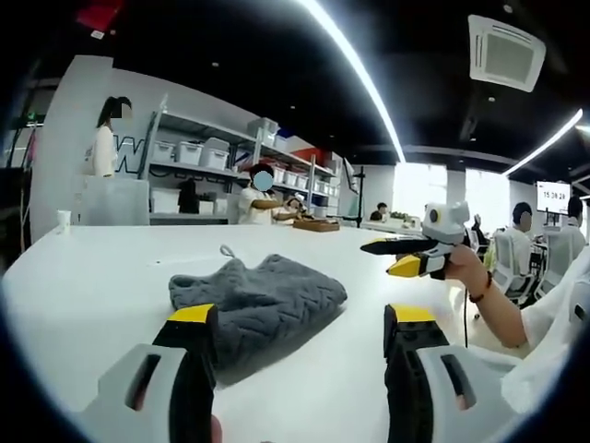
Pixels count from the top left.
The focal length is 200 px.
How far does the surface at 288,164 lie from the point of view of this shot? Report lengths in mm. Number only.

3948

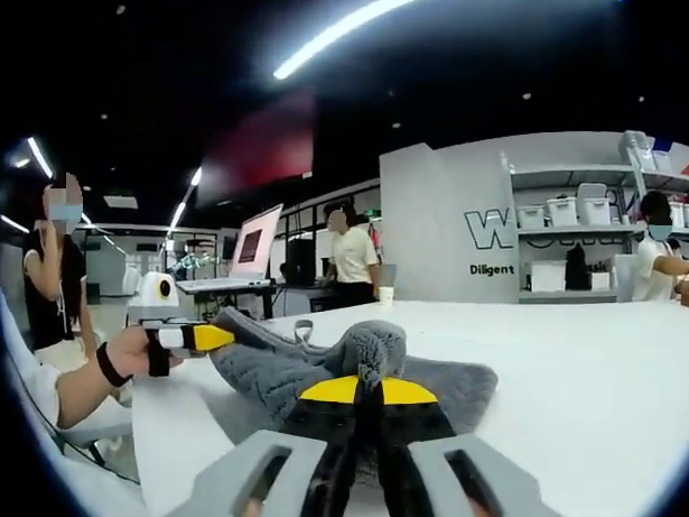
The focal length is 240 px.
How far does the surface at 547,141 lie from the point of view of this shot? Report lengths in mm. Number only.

1766

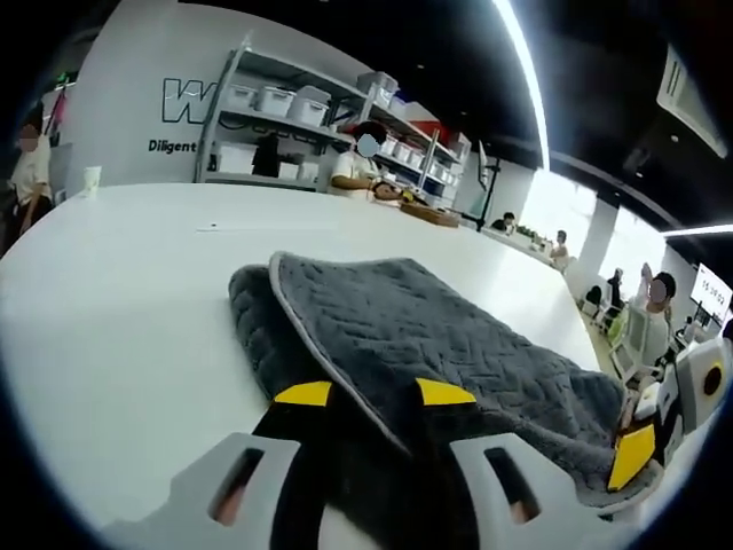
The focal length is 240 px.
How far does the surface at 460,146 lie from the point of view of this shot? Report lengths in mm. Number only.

4065

